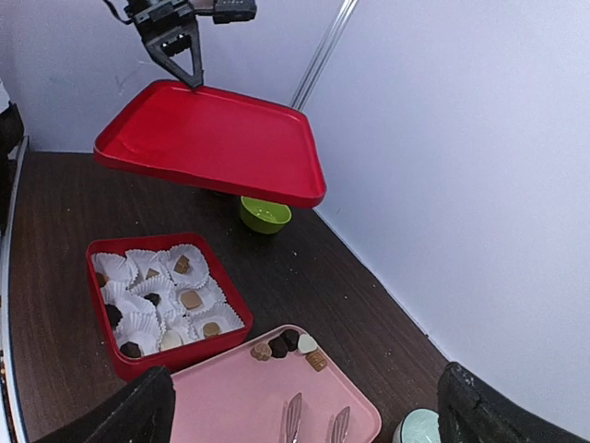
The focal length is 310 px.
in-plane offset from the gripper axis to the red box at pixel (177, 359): Left: 14.3 centimetres / down: 18.9 centimetres.
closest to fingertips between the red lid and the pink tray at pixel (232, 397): The red lid.
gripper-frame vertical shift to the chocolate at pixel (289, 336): Down: 25.1 centimetres.
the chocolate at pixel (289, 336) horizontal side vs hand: Left.
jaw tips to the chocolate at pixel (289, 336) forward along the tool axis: 27.6 centimetres.
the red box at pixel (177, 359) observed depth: 31.9 centimetres.
